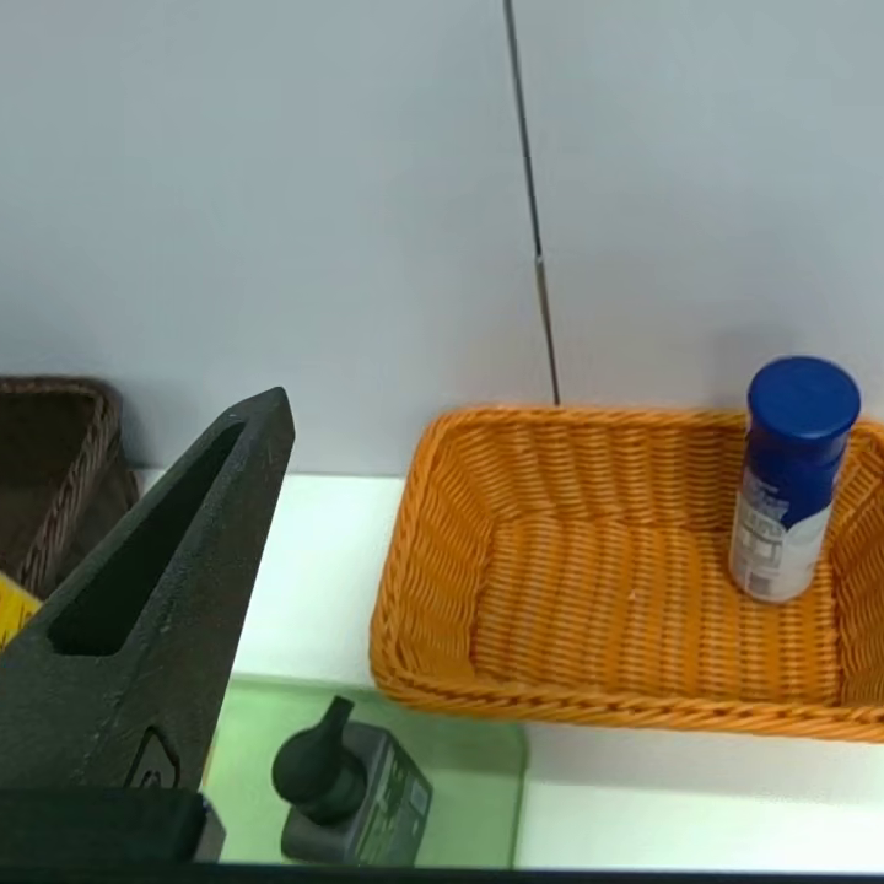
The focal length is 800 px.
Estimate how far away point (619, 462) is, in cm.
51.7
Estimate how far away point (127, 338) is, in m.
0.512
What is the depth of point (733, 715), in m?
0.380
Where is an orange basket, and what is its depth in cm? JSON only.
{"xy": [562, 612], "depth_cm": 50.8}
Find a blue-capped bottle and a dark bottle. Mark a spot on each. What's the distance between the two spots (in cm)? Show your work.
Blue-capped bottle: pixel (803, 397), depth ≈ 36.3 cm
Dark bottle: pixel (350, 781), depth ≈ 34.4 cm
Difference in the image plane ≈ 26.3 cm
Depth difference = 36.3 - 34.4 = 1.9 cm
Total distance = √(difference in the image plane² + depth difference²) = √(26.3² + 1.9²) = 26.4 cm
